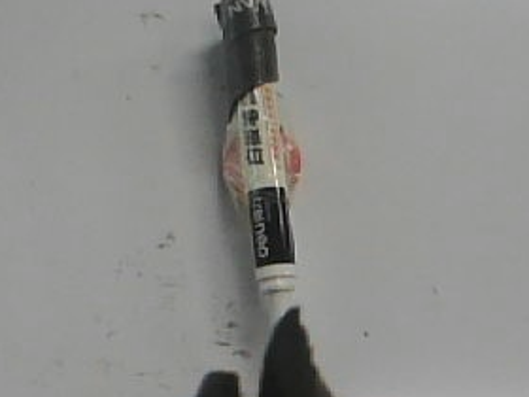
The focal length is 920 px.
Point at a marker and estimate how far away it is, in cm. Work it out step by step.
Pixel: (261, 161)
Edge pixels: (224, 151), (298, 147)
Apparent span = √((298 - 224)² + (151 - 147)²) = 74 px
Physical span ≈ 2.8 cm
Distance = focal length × physical span / apparent span = 920 × 2.8 / 74 = 34.8 cm
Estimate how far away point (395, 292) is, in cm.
34.6
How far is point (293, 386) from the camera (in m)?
0.109
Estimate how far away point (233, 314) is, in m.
0.344
